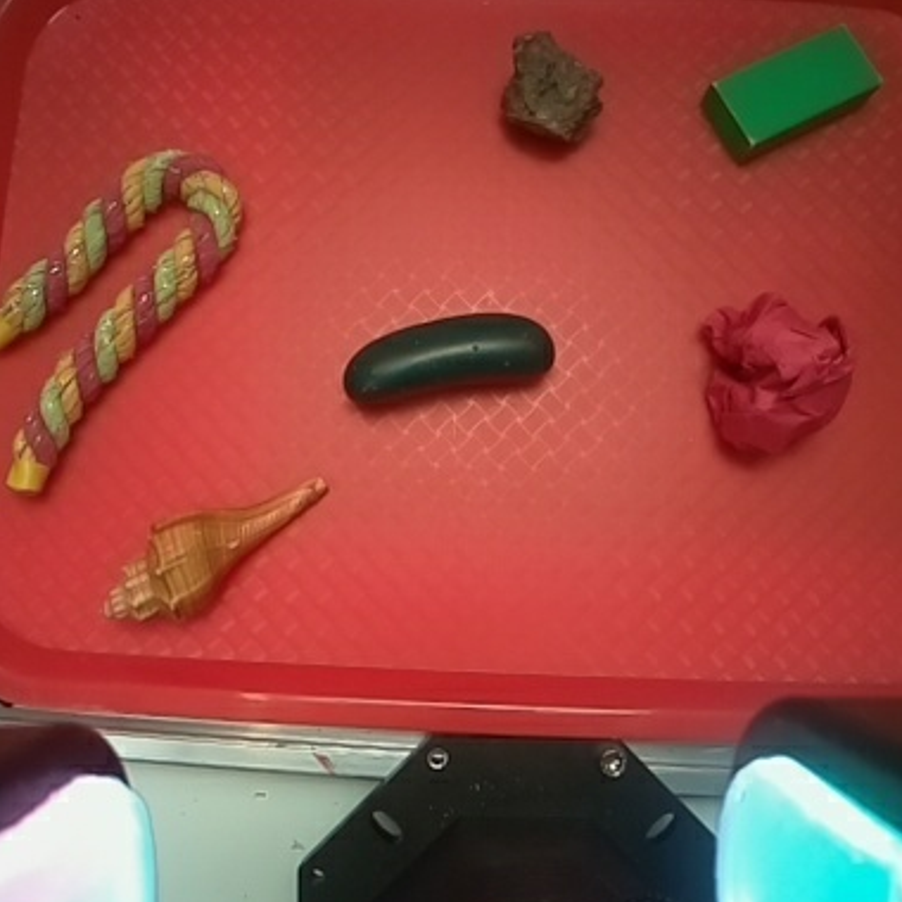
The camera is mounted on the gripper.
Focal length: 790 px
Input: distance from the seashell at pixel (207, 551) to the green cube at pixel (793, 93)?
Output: 273mm.
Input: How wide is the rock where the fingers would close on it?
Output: 34mm.
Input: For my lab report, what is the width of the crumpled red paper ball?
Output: 47mm.
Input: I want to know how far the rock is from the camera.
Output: 281mm.
